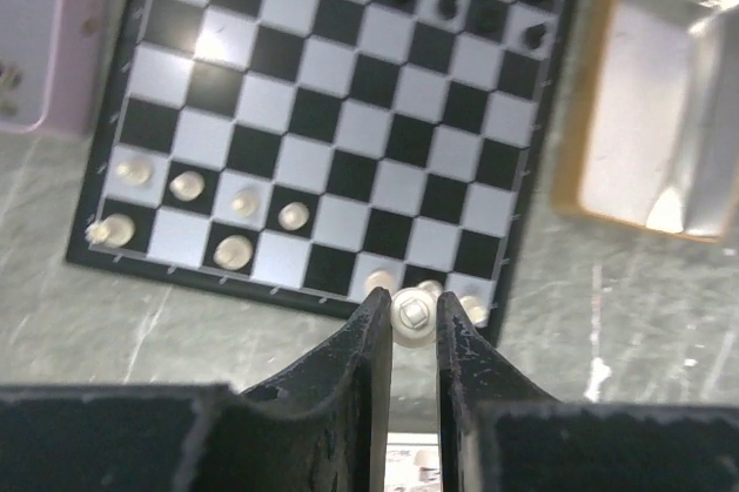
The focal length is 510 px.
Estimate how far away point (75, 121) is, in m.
0.289
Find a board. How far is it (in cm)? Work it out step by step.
Position in the image: (342, 94)
Endpoints: (111, 68), (539, 155)
Size in the image = sqrt((539 - 111)^2 + (155 - 68)^2) = 437 px
Physical size: about 27.6 cm
Depth = focal length * physical size / size in the image = 510 * 27.6 / 437 = 32.2 cm
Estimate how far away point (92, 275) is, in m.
0.320
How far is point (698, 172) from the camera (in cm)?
38.5
